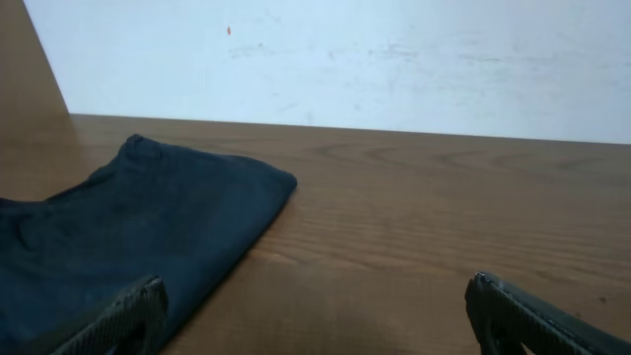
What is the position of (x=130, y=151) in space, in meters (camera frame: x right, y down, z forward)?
(-0.261, -0.037, 0.444)

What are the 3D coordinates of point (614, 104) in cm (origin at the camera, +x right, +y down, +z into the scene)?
(51.7, -12.9, 55.2)

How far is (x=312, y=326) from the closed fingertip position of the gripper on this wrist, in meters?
0.19

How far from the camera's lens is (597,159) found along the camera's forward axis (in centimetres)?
53.4

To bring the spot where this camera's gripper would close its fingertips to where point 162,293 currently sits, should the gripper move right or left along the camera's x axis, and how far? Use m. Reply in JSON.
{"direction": "left", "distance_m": 0.045}

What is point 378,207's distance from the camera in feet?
1.32

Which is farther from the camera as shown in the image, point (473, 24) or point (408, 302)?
point (473, 24)

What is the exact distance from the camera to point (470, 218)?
38.9 cm

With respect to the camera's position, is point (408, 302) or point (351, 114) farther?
point (351, 114)

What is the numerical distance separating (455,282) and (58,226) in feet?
1.22

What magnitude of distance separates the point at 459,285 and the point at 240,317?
0.666 ft

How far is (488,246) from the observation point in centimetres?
34.9

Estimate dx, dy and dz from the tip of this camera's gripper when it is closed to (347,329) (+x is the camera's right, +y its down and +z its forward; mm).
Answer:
(25, 90, 164)

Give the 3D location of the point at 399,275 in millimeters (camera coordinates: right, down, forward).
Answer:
(79, 94, 310)

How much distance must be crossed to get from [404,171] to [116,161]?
413 millimetres

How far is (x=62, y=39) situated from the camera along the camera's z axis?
57.5 cm

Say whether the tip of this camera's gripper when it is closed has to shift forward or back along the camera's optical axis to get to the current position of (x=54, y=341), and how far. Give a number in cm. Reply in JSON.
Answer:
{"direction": "back", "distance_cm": 3.7}

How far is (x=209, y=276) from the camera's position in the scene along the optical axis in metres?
0.27

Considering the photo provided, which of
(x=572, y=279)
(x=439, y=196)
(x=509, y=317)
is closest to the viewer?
(x=509, y=317)

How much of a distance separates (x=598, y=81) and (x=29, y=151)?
3.103ft

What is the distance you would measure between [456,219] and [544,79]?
0.34 meters

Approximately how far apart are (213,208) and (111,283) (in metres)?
0.12

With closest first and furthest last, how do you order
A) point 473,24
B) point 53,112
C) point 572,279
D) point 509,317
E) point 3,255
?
point 509,317 → point 3,255 → point 572,279 → point 473,24 → point 53,112

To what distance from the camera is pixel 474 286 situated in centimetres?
9.1

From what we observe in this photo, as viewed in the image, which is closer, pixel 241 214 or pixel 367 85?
pixel 241 214

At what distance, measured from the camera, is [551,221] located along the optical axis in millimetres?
388

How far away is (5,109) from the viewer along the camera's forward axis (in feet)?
1.85
